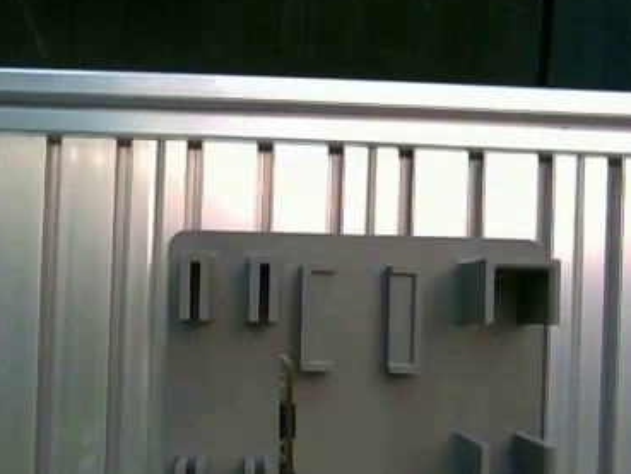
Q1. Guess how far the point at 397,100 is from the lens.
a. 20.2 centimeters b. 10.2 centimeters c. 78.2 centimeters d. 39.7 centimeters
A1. d

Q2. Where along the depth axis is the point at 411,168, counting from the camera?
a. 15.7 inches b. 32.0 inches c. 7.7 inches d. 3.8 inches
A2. a

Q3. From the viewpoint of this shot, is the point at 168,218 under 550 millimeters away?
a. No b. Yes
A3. b

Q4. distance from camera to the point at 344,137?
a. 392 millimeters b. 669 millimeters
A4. a

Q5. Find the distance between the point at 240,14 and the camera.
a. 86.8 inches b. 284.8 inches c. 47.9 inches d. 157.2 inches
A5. c

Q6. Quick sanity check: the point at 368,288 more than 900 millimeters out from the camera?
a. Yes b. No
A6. b

